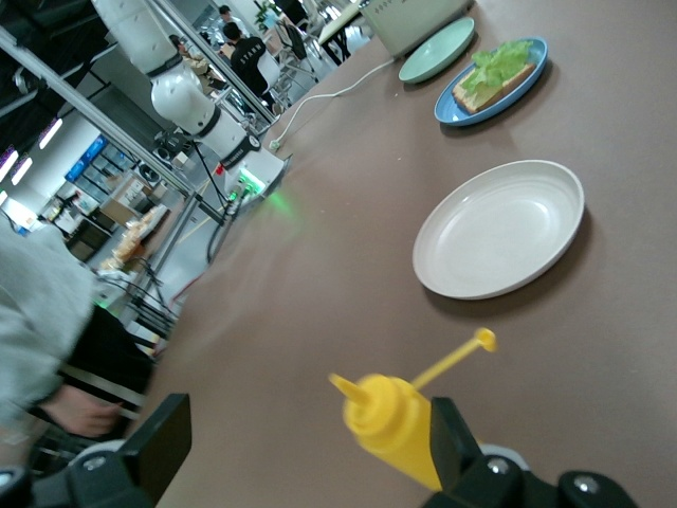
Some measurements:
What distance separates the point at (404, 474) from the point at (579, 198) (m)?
0.316 meters
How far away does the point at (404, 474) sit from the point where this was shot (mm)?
370 millimeters
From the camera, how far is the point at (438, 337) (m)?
0.444 meters
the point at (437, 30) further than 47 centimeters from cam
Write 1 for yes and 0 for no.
1
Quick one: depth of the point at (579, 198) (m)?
0.407 meters
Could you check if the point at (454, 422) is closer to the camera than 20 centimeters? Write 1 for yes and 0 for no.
1
